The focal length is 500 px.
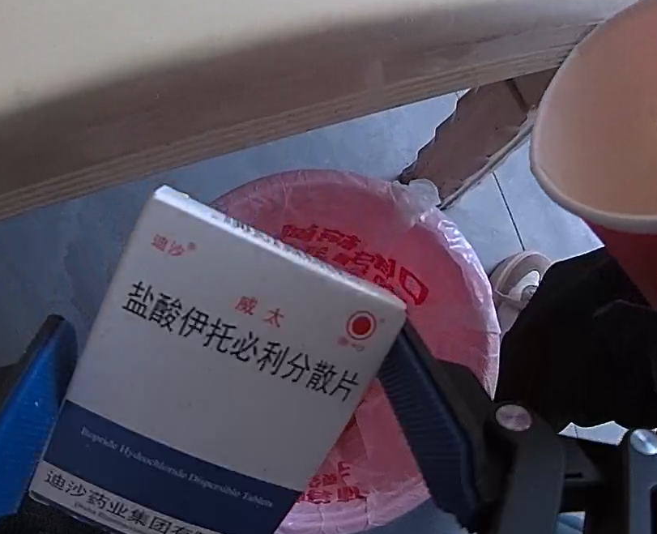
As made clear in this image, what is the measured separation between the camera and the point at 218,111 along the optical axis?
0.177 metres

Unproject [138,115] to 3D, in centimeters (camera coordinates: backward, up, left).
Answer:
(-15.9, 5.2, 6.5)

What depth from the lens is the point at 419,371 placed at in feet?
0.326

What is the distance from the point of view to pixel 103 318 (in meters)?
0.095

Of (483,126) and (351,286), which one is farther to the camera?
(483,126)

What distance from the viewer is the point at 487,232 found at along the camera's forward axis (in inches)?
27.03

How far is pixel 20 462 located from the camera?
0.076 m

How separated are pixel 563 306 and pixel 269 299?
1.353 ft

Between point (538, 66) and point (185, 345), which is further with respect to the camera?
point (538, 66)

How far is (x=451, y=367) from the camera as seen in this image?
0.100 meters

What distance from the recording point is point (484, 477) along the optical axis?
0.075 m

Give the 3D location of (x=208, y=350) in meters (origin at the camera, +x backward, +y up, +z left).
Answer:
(-0.100, -0.018, 0.024)

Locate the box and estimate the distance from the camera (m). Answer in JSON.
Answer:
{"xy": [228, 387], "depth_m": 0.102}

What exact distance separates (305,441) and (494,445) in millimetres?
44

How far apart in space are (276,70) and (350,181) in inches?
7.49

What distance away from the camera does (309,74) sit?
17.8cm

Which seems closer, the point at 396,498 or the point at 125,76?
the point at 125,76

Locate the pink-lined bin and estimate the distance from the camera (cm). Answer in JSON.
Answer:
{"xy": [432, 258], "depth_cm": 38.6}

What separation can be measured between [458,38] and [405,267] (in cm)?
25.1
